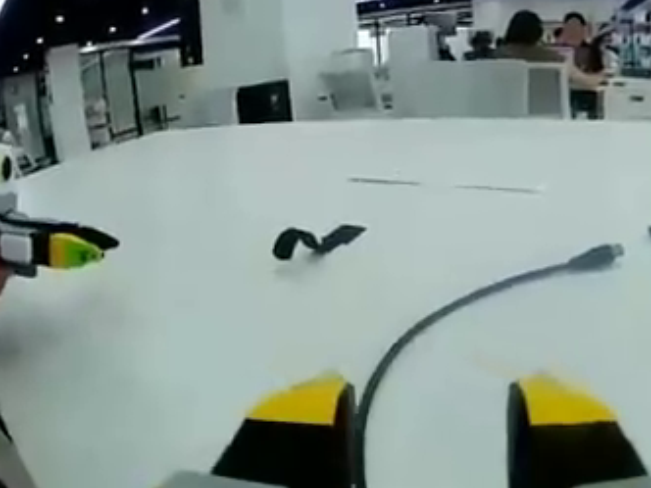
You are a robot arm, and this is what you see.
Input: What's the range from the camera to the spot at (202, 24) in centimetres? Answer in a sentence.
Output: The spot at (202, 24) appears at a camera distance of 314 cm.
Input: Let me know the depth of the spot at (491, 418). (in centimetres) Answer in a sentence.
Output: Seen from the camera, the spot at (491, 418) lies at a depth of 20 cm.
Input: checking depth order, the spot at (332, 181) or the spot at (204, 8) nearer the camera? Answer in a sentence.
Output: From the camera's viewpoint, the closer of the spot at (332, 181) and the spot at (204, 8) is the spot at (332, 181).
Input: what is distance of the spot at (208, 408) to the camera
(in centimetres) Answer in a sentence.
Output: From where the picture was taken, the spot at (208, 408) is about 25 cm away.
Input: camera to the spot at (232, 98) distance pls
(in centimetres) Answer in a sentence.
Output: The spot at (232, 98) is at a depth of 313 cm.
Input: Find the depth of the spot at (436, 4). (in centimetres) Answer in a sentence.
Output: The estimated depth of the spot at (436, 4) from the camera is 518 cm.
